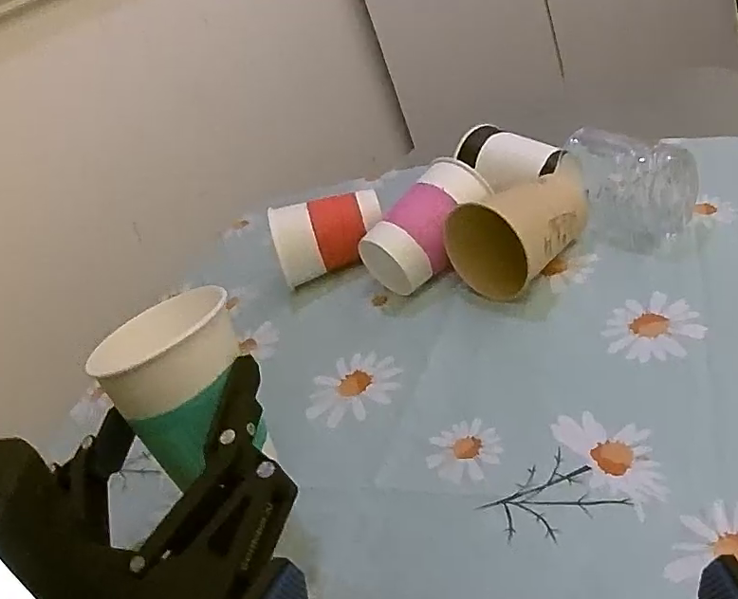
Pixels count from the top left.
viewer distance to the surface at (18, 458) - 5 inches
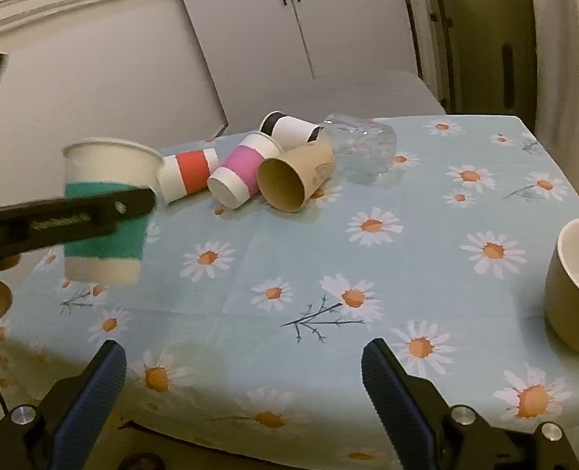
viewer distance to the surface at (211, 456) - 22 inches
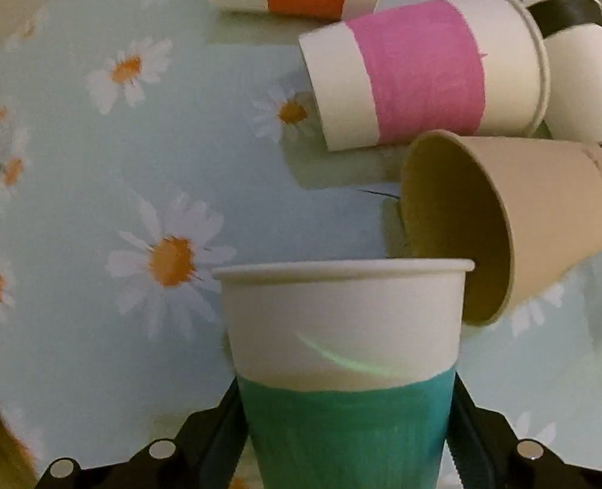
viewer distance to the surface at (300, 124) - 7 inches
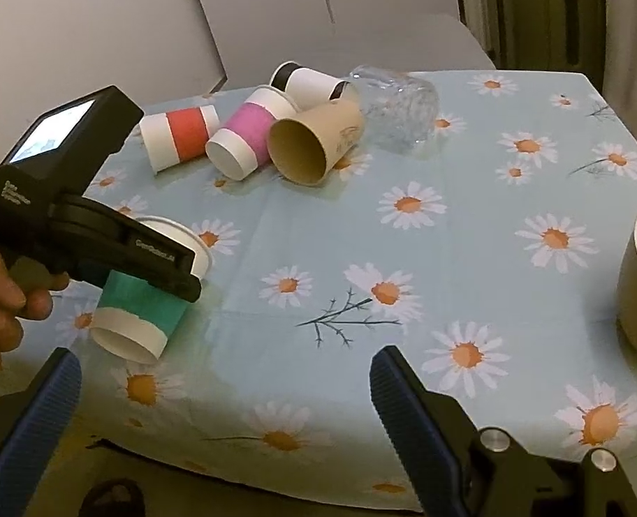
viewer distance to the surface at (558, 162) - 15 inches
